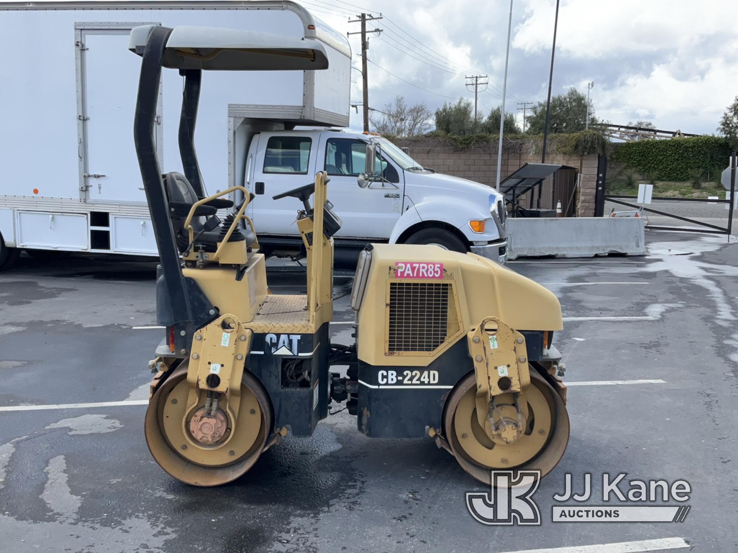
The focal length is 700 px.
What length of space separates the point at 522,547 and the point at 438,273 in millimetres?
1572

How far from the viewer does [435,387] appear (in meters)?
4.26

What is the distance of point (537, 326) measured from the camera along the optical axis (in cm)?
422

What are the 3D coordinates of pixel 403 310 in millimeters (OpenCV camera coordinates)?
(209, 204, 4184)

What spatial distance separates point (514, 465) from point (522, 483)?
12cm

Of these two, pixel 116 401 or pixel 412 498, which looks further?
pixel 116 401

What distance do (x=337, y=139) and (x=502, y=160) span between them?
1789 centimetres

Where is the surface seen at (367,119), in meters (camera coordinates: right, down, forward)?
(-0.07, -7.98, 35.44)

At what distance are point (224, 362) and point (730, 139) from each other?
42895 millimetres

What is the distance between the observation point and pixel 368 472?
458cm

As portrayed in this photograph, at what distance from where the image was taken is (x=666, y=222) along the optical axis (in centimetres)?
2584

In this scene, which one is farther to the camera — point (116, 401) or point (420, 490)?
point (116, 401)

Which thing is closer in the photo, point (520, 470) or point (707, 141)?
point (520, 470)

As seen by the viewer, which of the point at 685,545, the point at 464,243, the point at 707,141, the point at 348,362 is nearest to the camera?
the point at 685,545

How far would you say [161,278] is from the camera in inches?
166

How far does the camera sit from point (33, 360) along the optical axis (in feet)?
23.1

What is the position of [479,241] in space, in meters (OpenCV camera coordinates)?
(1.60, -0.51, 10.08)

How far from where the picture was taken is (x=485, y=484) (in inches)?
171

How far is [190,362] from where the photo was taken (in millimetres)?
4047

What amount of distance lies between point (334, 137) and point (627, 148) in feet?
115

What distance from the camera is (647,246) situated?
18.1 metres

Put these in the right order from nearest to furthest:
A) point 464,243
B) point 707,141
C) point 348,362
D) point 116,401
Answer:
point 348,362
point 116,401
point 464,243
point 707,141

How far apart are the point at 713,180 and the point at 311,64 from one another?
4166 cm
